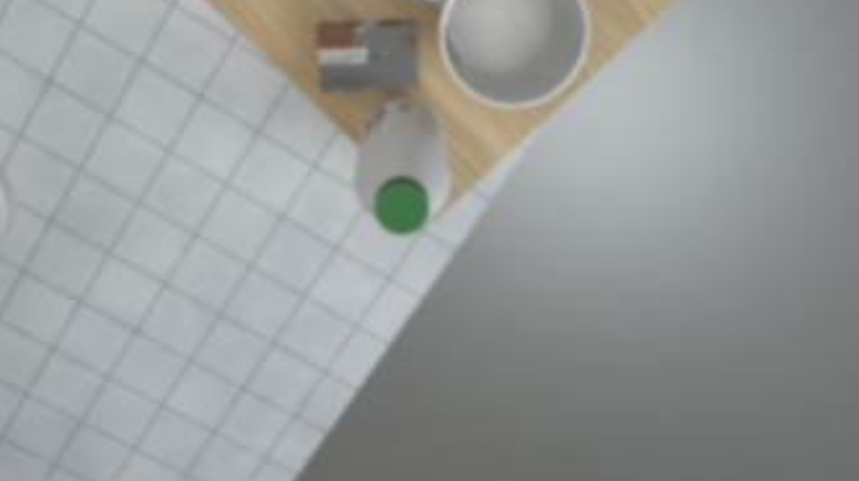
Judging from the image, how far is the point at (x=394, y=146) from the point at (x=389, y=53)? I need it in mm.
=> 110
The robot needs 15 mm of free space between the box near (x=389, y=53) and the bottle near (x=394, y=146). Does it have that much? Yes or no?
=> No
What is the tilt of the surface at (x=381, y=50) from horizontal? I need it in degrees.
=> 0
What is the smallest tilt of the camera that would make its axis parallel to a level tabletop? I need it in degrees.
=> 69
